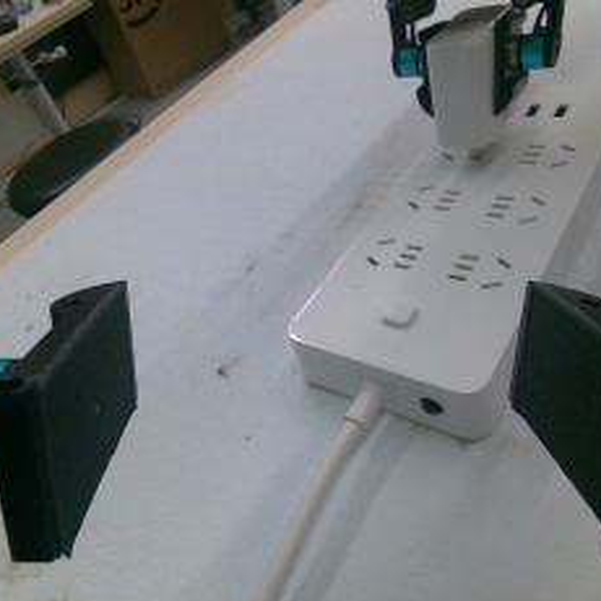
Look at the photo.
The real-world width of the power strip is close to 90 mm.
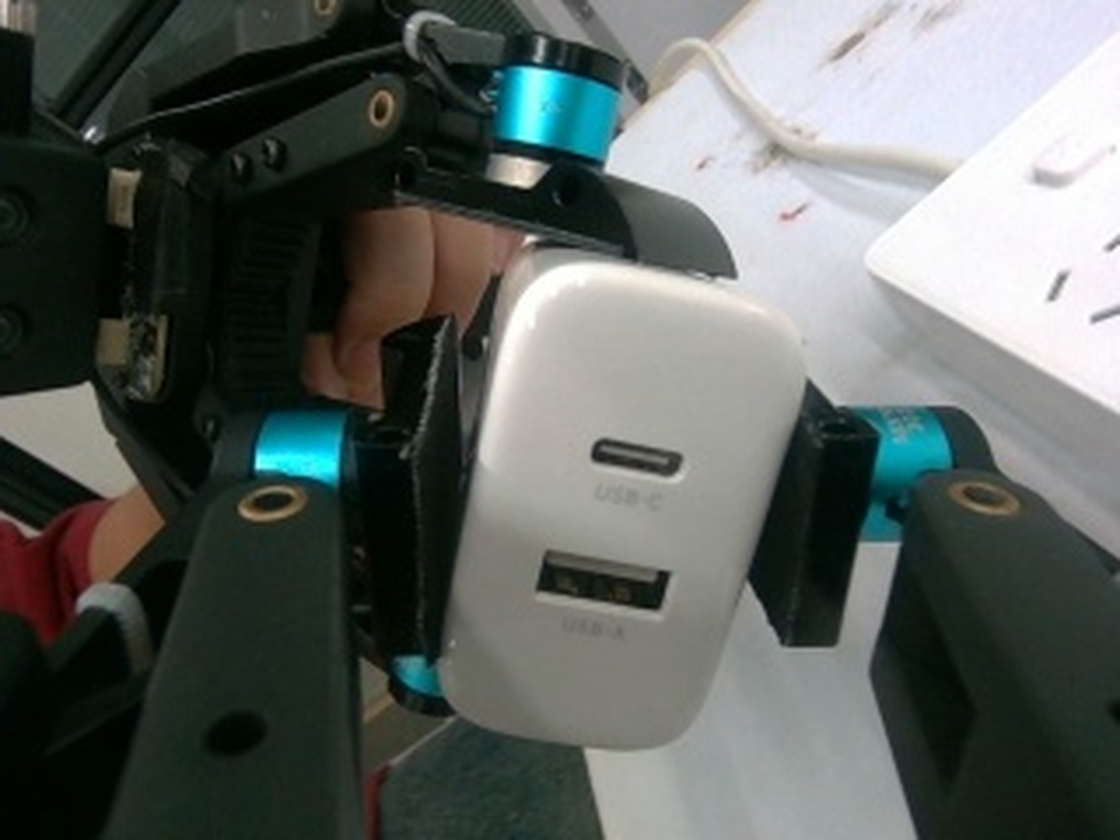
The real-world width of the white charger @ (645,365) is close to 34 mm.
